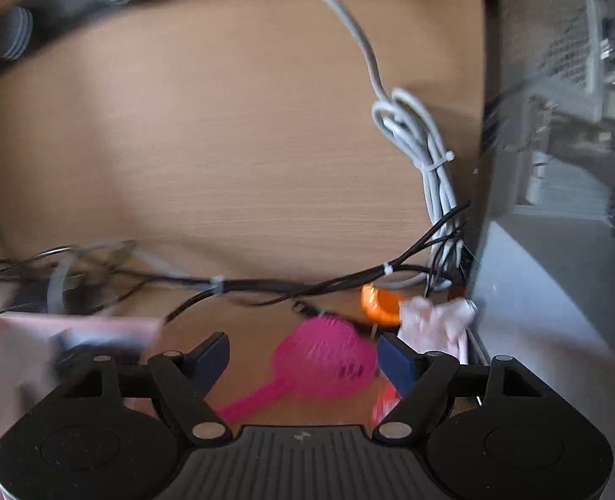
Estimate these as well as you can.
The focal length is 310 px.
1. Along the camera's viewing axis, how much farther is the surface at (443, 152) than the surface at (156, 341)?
Around 4.7 cm.
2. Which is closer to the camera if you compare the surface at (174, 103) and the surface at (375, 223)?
The surface at (174, 103).
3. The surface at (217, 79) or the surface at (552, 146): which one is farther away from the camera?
The surface at (217, 79).
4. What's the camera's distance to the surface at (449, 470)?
Around 4.2 cm.
